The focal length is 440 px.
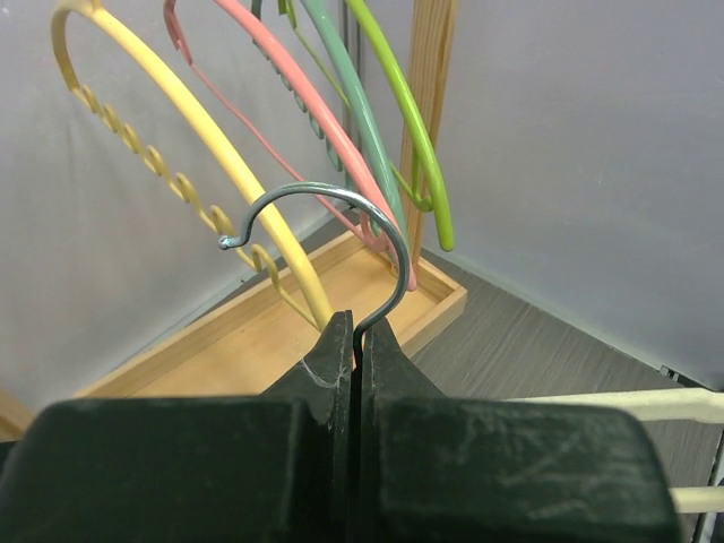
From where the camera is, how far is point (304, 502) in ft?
0.15

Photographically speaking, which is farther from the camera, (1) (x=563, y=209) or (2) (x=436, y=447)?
(1) (x=563, y=209)

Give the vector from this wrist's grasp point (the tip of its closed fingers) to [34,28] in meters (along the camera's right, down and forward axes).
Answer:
(-0.312, -0.252, 0.272)

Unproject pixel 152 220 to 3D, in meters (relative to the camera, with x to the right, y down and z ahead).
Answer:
(-0.293, -0.075, 0.614)

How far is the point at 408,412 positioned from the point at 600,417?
15mm

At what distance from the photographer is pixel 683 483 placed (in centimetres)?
54.0

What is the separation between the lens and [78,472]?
3.1 centimetres

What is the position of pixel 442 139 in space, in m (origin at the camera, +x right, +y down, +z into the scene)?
(0.136, -0.226, 0.747)

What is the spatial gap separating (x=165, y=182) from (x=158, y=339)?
26.2cm

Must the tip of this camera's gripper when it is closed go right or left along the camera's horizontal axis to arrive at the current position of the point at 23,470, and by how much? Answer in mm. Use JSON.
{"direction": "left", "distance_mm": 22}

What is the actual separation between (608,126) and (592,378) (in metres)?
0.35

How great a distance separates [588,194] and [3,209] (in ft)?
2.40

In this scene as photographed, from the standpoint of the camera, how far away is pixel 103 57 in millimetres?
475

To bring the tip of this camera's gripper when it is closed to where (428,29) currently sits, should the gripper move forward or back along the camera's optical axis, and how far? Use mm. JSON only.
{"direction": "forward", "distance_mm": 316}

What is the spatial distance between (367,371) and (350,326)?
0.04 metres

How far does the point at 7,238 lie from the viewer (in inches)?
19.01

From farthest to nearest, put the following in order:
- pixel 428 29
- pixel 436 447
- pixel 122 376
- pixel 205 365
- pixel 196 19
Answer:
pixel 205 365, pixel 122 376, pixel 196 19, pixel 428 29, pixel 436 447

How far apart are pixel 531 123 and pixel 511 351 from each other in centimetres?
33.6

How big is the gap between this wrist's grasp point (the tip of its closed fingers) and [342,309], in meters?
0.58

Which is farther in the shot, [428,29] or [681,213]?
[681,213]

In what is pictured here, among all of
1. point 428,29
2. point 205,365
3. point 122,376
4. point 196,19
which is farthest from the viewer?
point 205,365

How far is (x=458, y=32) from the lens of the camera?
2.052ft

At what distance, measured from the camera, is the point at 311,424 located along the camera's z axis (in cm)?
4.2

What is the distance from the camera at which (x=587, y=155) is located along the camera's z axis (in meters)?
0.61

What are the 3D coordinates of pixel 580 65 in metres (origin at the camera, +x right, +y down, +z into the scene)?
(0.274, -0.261, 0.549)

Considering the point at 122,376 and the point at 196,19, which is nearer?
the point at 196,19

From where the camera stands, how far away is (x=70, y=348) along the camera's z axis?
605mm
